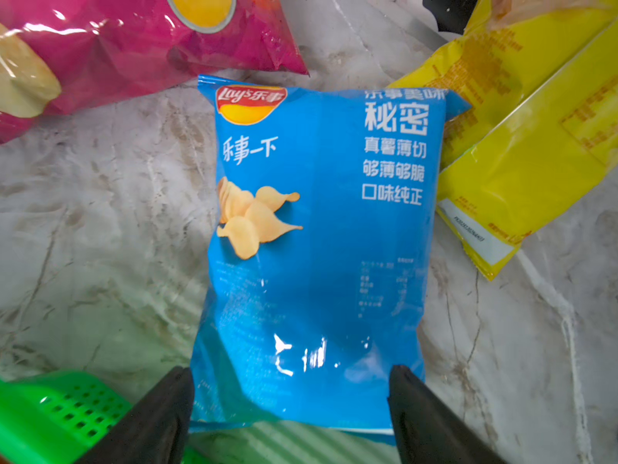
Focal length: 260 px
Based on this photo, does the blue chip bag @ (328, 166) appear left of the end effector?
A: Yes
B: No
B: No
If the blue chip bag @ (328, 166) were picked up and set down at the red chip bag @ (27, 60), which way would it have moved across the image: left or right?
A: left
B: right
A: left
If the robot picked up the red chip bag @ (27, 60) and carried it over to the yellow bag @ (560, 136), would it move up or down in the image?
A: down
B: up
A: down
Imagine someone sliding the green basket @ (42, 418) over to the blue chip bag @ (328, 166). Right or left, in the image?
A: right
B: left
A: right
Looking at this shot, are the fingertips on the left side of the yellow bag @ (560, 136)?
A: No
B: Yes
B: Yes
